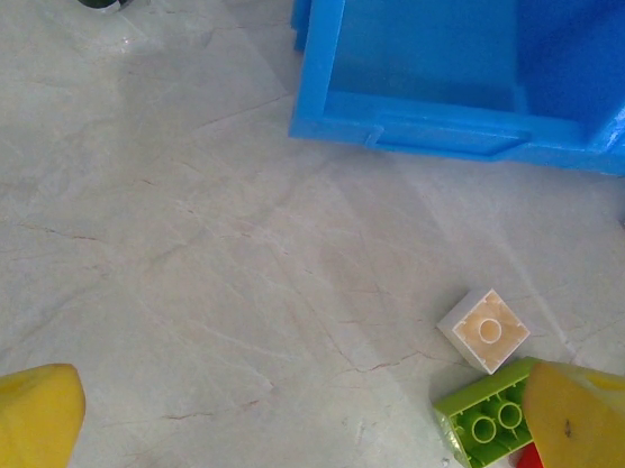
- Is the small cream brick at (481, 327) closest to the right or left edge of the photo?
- right
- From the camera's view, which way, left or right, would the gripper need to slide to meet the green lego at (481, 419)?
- right
